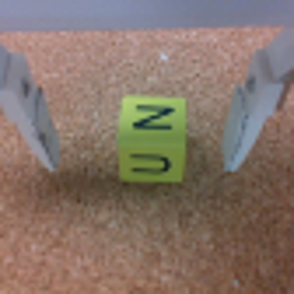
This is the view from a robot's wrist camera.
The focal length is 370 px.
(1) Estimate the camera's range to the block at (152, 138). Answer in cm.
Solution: approximately 18.1 cm
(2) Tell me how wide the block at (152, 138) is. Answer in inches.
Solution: approximately 1.3 in
